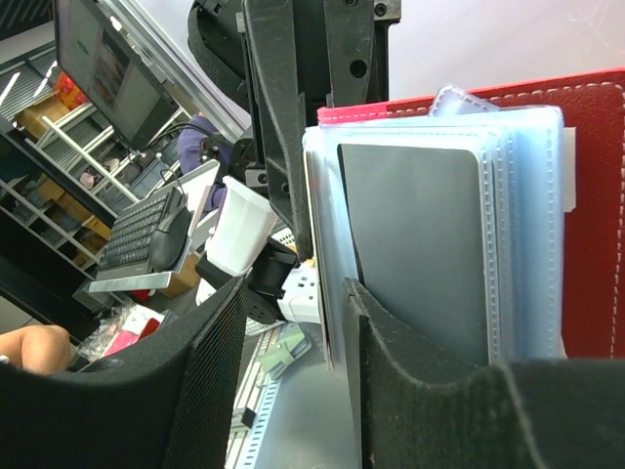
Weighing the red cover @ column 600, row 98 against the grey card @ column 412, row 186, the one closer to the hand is the grey card.
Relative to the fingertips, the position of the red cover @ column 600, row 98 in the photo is higher.
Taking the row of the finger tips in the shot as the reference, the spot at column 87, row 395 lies below it.
